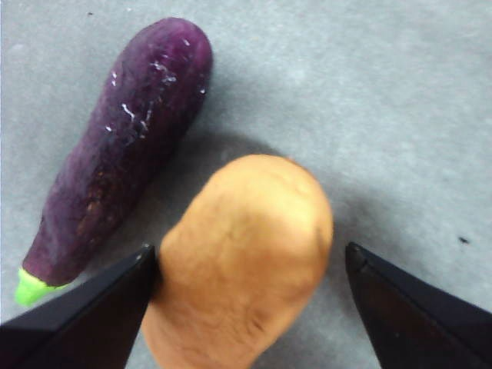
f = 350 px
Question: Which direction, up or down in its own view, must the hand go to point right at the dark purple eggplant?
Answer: Should be up.

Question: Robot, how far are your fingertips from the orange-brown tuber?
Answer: Estimated at 0.021 m.

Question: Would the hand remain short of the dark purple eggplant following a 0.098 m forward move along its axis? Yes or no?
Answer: No

